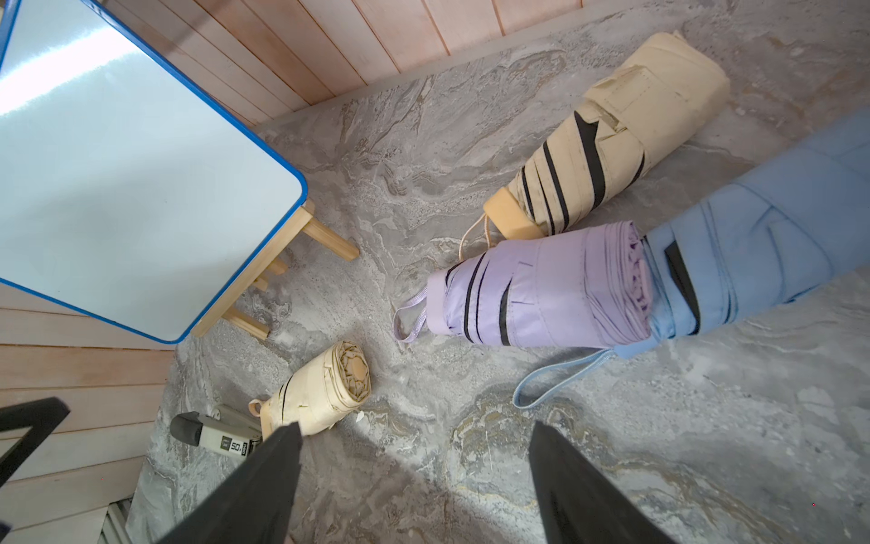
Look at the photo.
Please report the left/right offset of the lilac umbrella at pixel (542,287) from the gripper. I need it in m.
right by 0.073
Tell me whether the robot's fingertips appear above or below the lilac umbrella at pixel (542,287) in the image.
below
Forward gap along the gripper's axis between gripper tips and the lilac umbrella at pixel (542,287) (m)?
0.096
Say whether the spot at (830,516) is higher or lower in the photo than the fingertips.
lower
